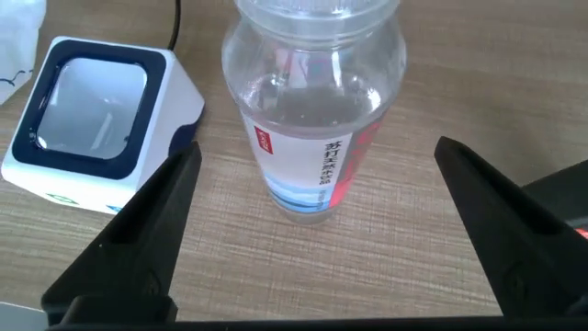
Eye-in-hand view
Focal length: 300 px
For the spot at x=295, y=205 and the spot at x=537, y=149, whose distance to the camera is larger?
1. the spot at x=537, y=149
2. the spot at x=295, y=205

1

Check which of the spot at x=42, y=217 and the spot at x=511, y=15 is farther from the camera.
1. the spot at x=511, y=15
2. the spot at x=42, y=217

1

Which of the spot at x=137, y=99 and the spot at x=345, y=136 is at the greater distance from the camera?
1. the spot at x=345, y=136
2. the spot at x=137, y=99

2

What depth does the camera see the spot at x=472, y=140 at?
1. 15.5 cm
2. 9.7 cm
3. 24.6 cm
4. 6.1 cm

3

